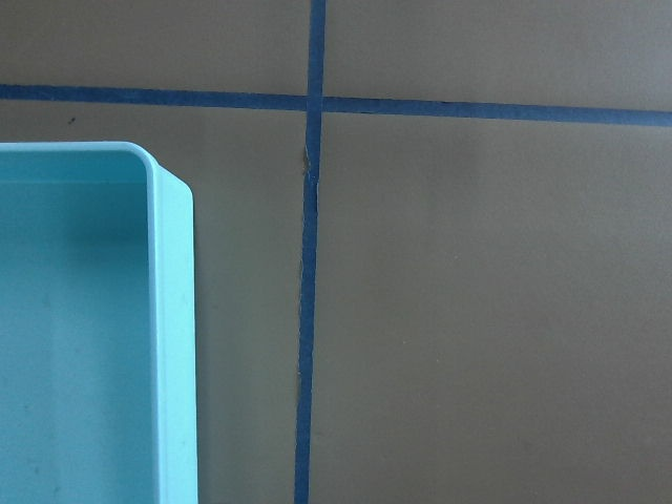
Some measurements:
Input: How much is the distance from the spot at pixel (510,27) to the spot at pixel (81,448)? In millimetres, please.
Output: Approx. 409 millimetres.
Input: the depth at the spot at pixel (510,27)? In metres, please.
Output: Approx. 0.328 metres.
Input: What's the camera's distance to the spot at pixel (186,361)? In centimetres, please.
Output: Approx. 30.1 centimetres.
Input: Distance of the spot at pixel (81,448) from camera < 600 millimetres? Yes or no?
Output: Yes.
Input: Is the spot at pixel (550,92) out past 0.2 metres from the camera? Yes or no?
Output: Yes.
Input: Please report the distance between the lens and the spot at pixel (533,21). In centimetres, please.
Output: Approx. 32.8 centimetres.
